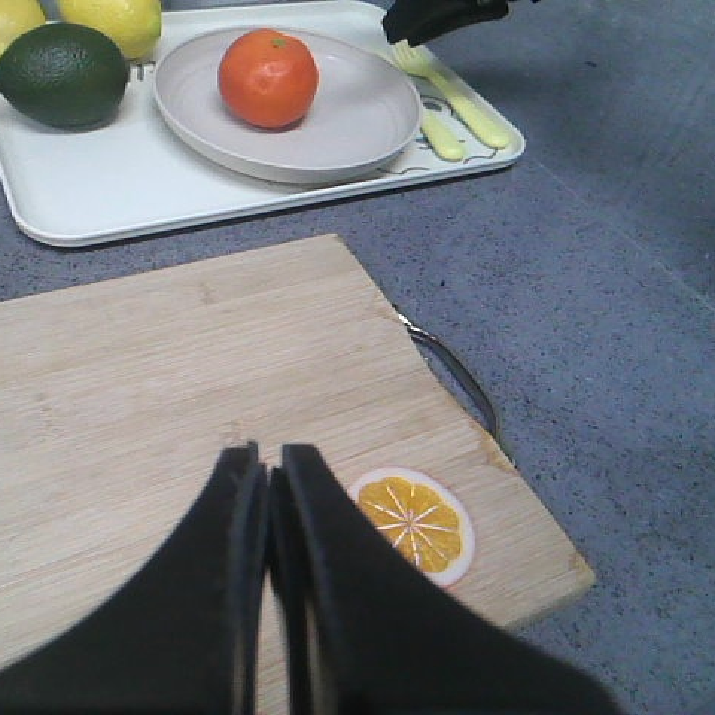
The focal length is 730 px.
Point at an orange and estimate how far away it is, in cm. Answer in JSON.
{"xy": [268, 75], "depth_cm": 49.9}
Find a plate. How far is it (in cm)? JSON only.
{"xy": [361, 119], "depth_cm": 57.0}
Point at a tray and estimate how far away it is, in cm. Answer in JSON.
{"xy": [125, 179], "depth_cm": 48.1}
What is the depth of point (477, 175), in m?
0.543
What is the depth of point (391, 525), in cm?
31.3
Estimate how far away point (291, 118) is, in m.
0.524
